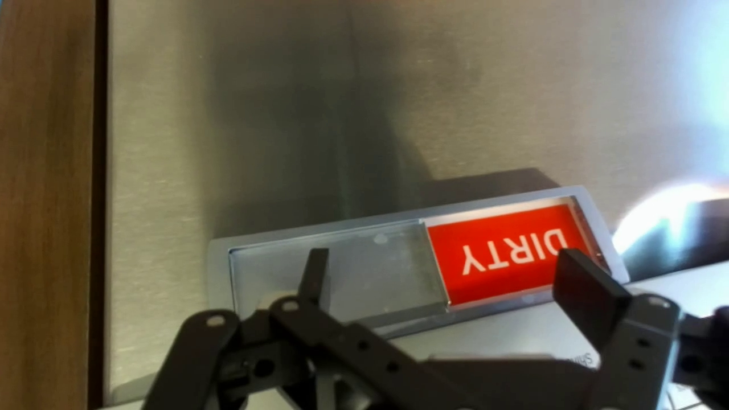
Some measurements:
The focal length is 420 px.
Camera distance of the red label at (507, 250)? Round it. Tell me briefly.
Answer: I'd say 19 cm.
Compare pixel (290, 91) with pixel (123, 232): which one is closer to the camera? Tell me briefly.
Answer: That's pixel (123, 232).
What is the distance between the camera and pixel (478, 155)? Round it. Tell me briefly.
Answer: Roughly 22 cm from the viewpoint.
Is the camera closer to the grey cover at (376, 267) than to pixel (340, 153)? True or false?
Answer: true
